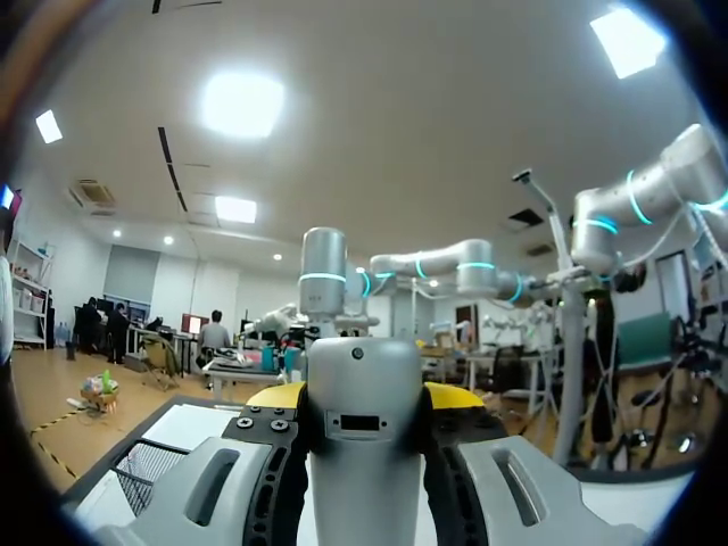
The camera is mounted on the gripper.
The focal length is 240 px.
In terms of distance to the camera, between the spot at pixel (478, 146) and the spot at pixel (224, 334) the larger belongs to the spot at pixel (224, 334).
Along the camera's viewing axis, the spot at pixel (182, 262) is 13.0 feet out.
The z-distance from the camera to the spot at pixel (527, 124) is 4.6 feet.
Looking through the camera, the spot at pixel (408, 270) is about 2.9 feet away.
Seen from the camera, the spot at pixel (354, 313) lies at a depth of 7.3 feet.
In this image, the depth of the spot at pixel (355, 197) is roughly 9.2 feet.
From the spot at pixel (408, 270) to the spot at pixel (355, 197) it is 7.1 feet.
